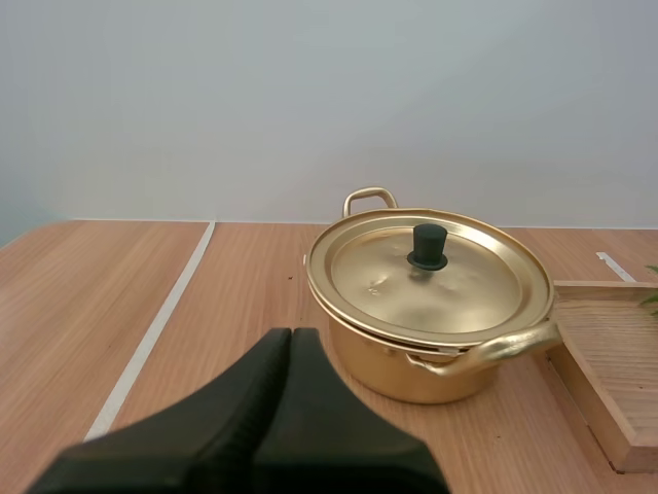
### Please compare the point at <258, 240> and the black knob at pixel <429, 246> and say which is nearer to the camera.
black knob at pixel <429, 246>

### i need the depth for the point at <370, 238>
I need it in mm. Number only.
329

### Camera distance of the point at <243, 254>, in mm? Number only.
438

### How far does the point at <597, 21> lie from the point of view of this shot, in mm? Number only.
384

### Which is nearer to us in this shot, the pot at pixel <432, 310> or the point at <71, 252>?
pot at pixel <432, 310>

